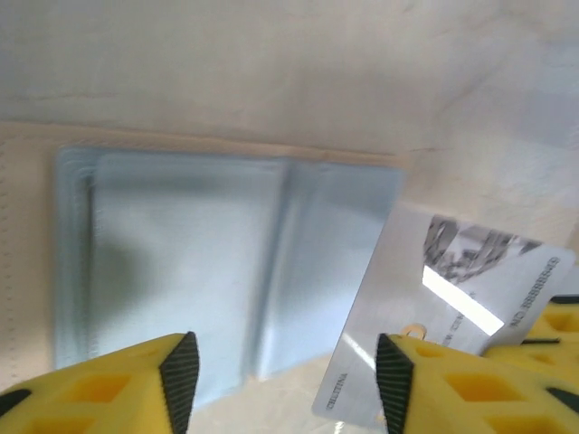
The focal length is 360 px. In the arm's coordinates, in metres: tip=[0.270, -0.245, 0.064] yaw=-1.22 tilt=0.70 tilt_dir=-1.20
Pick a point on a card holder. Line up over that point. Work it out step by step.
Card holder: pixel (190, 263)
Going straight down, the gripper lands at: (200, 275)
Error right in the picture: about -0.003 m
Error up in the picture: about 0.006 m
Picture right, in the arm's axes = (cos(yaw), sin(yaw)) = (cos(-1.22), sin(-1.22)) = (0.344, -0.939)
Picture up, in the arm's axes = (-sin(yaw), cos(yaw)) = (0.939, 0.344)
Move = error right * picture right + error up * picture up = -0.003 * (0.344, -0.939) + 0.006 * (0.939, 0.344) = (0.005, 0.005) m
Target = tip + move = (0.270, -0.245) + (0.005, 0.005) = (0.275, -0.240) m
Length of the move = sqrt(0.005^2 + 0.005^2) = 0.007 m
Already lined up (within 0.02 m)? 0.007 < 0.02, so yes
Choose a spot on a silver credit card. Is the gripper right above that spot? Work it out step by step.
Silver credit card: pixel (434, 307)
Going straight down, the gripper lands at: (200, 275)
Error right in the picture: about 0.046 m
Error up in the picture: about 0.000 m
Picture right, in the arm's axes = (cos(yaw), sin(yaw)) = (cos(-1.22), sin(-1.22)) = (0.344, -0.939)
Picture up, in the arm's axes = (-sin(yaw), cos(yaw)) = (0.939, 0.344)
Move = error right * picture right + error up * picture up = 0.046 * (0.344, -0.939) + 0.000 * (0.939, 0.344) = (0.016, -0.043) m
Target = tip + move = (0.270, -0.245) + (0.016, -0.043) = (0.286, -0.288) m
Length of the move = sqrt(0.016^2 + (-0.043)^2) = 0.046 m
Lined up (within 0.02 m)? 0.046 >= 0.02, so no
